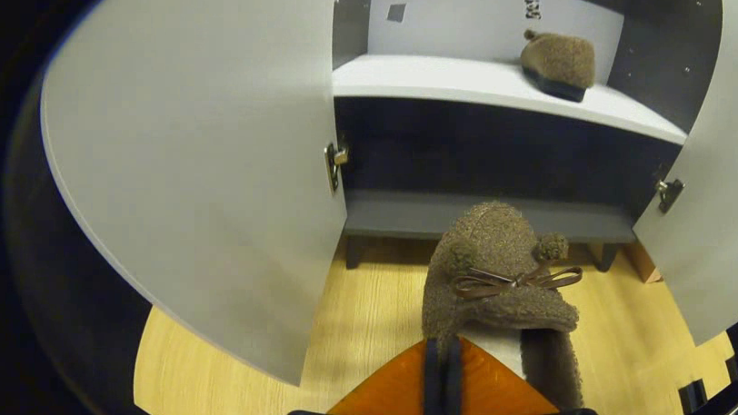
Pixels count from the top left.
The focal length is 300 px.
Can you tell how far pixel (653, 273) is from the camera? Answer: approximately 13.2 inches
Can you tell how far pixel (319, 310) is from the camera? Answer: approximately 16.6 inches
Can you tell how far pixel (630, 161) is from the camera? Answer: approximately 13.6 inches
